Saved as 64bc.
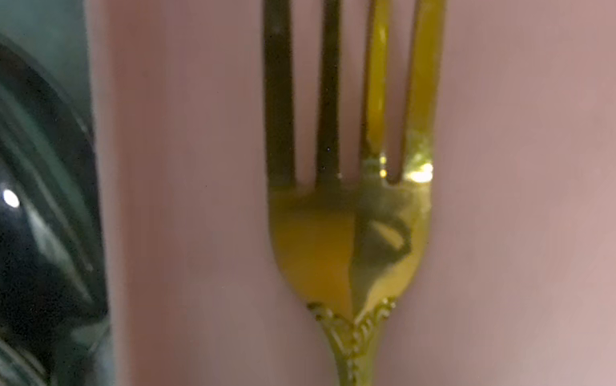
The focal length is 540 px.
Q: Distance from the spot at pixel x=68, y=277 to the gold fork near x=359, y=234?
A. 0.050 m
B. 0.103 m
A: A
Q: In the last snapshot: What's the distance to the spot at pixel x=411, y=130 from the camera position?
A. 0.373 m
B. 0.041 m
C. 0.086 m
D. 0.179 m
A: C
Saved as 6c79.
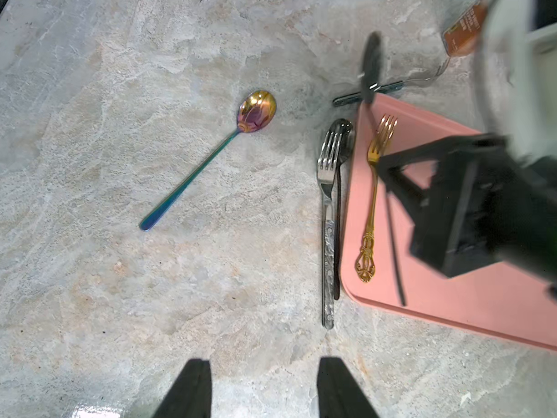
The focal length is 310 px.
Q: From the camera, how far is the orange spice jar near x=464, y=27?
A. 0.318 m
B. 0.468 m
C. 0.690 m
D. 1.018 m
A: B
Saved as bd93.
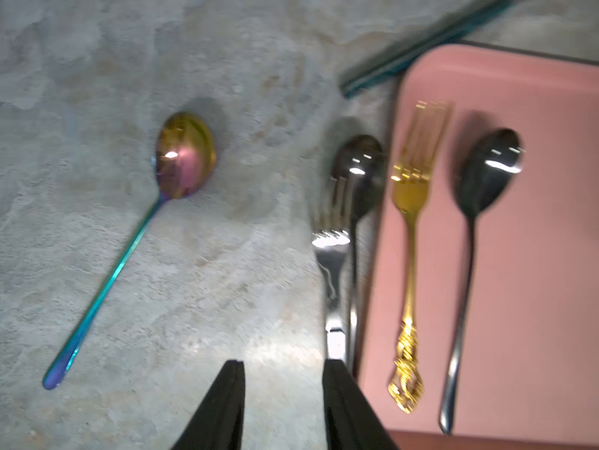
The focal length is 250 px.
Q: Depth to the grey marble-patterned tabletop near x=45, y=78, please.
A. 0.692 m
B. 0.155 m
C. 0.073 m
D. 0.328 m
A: B
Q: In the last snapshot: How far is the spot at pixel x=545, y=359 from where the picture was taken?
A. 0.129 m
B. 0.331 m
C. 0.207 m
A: C
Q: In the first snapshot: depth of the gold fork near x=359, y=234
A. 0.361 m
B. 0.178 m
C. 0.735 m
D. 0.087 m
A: D
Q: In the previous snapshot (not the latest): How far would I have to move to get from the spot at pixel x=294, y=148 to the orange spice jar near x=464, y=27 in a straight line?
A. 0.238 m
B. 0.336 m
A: B
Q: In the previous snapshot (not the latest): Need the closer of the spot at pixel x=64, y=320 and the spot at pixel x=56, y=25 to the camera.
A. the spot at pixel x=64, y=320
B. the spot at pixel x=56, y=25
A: A
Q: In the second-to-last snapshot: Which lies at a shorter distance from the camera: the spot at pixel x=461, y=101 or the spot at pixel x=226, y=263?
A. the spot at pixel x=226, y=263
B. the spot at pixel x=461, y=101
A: A
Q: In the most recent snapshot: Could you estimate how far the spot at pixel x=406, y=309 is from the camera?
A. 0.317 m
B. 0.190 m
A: B
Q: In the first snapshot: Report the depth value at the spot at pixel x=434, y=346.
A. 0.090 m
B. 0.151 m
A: A
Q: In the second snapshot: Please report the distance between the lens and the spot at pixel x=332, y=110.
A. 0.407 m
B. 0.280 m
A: A
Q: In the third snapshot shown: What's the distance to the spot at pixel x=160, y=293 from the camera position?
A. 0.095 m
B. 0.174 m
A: B
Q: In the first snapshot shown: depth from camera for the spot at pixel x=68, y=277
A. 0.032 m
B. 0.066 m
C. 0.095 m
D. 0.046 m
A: C
